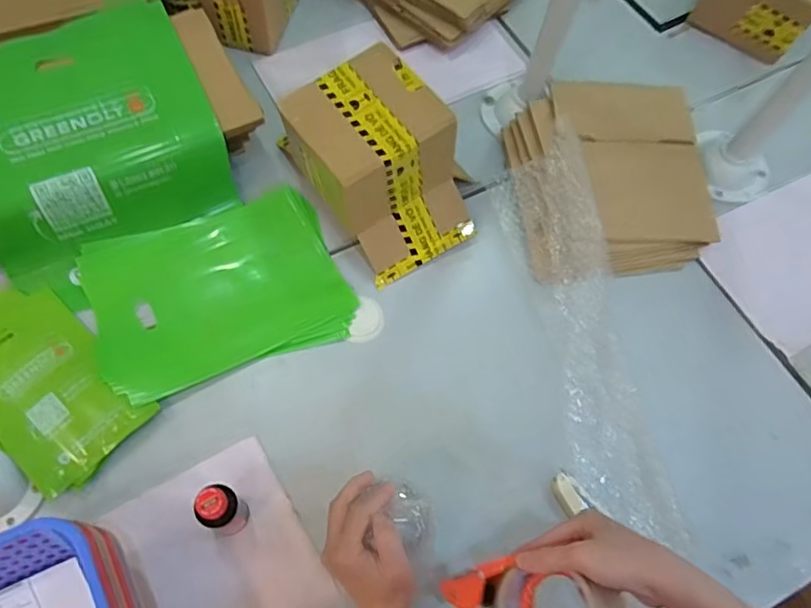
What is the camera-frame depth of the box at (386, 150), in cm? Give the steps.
Edges: (331, 69), (445, 252)
Physical span across the line of sight ≈ 26.5 cm
Span in the image = √((445 - 331)² + (252 - 69)²) = 216 px
Focal length ≈ 560 px
Depth = focal length · physical span / span in the image = 560 · 26.5 / 216 = 68.7 cm
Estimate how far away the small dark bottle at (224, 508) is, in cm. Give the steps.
Edges: (192, 508), (248, 508)
Physical span across the line of sight ≈ 5.6 cm
Span in the image = 248 - 192 = 56 px
Depth = focal length · physical span / span in the image = 560 · 5.6 / 56 = 56.0 cm
